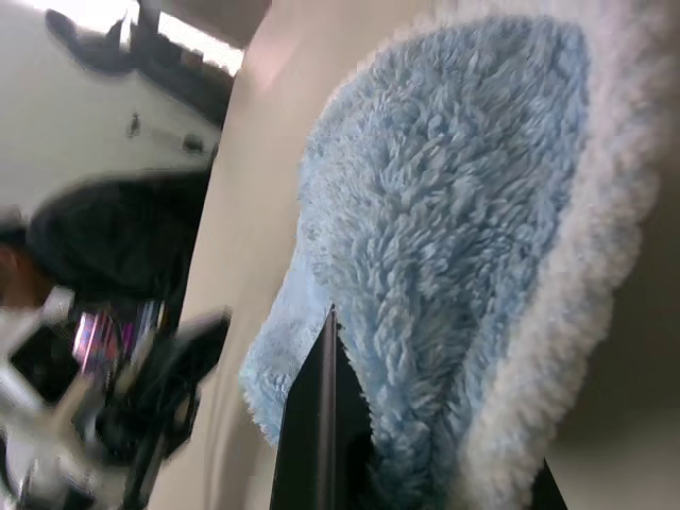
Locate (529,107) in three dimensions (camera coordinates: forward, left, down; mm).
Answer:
(60, -28, -21)

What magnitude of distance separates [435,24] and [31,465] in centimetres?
27.9

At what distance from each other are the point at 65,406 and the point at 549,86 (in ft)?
0.86

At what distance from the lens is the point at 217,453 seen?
1.013 feet

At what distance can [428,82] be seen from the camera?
0.224 ft

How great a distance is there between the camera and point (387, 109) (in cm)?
7.1

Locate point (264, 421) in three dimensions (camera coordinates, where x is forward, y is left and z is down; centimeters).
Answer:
(10.9, 1.8, 4.3)

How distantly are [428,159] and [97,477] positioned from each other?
25.0cm

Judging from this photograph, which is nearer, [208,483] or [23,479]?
[23,479]

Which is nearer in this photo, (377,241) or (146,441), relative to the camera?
(377,241)

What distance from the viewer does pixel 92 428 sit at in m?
0.22

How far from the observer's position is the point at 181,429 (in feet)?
0.81

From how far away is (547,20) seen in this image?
0.207 feet

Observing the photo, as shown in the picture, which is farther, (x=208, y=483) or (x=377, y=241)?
(x=208, y=483)

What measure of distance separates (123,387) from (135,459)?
0.130 feet

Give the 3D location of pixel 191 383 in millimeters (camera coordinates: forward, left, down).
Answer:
(243, 83, 75)

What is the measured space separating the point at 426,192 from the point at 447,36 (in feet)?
0.10

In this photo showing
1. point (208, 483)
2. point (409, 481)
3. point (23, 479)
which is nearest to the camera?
point (409, 481)

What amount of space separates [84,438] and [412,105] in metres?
0.24

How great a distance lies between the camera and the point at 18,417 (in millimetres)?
221

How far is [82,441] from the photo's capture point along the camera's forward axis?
22.1 cm

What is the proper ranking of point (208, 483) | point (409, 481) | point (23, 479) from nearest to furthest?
point (409, 481) → point (23, 479) → point (208, 483)

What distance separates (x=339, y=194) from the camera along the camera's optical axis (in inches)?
2.81
